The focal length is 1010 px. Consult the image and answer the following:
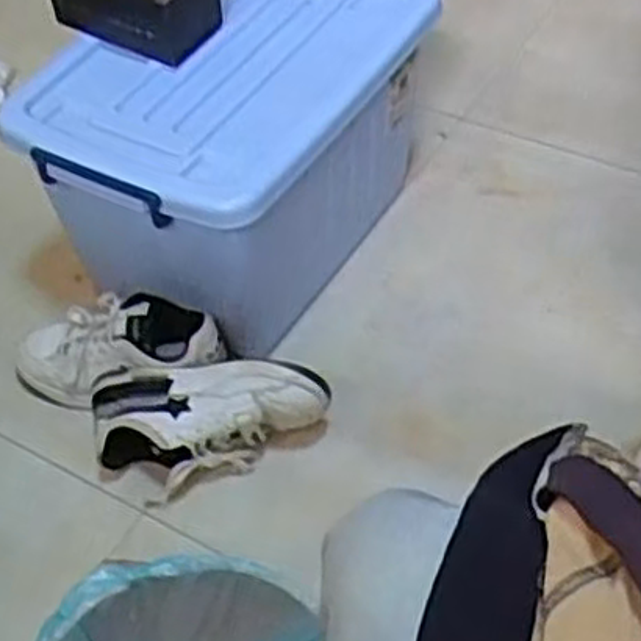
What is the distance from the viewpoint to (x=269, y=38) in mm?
1215

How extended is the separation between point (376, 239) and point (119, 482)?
1.543 feet

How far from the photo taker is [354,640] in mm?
472

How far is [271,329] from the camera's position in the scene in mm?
1242

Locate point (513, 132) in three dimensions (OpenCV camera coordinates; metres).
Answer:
(0.287, -0.279, 1.545)

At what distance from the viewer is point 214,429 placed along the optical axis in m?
1.095

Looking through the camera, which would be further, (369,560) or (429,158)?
(429,158)

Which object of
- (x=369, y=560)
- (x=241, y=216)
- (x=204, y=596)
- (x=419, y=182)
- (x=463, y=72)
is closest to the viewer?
(x=369, y=560)

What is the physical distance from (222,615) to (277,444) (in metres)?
0.364

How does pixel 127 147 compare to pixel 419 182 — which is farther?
pixel 419 182

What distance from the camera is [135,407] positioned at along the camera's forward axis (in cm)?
111.0

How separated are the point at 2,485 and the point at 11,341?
0.622 feet

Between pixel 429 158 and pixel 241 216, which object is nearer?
pixel 241 216

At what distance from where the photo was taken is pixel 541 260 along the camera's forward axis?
1387 millimetres

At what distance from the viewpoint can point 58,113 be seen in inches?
43.40

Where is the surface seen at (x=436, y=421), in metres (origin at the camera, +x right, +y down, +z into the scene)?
(0.139, 0.121, 1.207)

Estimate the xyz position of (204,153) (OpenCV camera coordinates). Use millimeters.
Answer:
(-124, -175, 1081)

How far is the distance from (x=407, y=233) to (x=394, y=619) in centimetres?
94.6

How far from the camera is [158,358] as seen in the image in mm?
1162

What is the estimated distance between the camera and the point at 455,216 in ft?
4.653

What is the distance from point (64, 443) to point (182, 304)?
214mm

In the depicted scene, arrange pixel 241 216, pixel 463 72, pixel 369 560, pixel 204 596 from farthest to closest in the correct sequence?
1. pixel 463 72
2. pixel 241 216
3. pixel 204 596
4. pixel 369 560

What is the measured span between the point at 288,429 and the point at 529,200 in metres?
0.535
